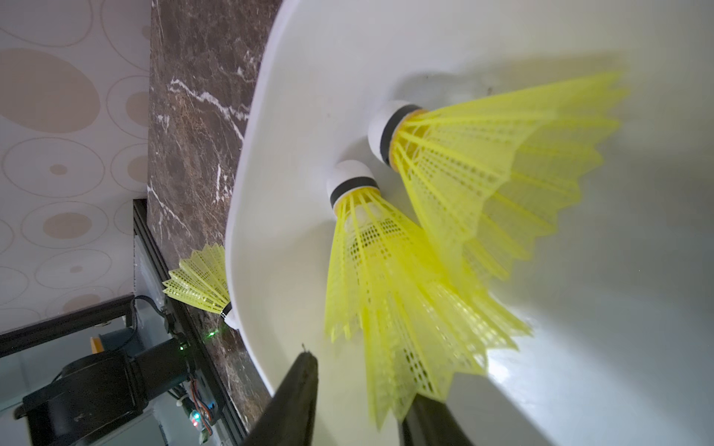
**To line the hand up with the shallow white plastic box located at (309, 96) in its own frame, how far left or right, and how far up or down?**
2.0 cm left; 8.5 cm up

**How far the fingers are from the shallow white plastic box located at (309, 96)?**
10.0 cm

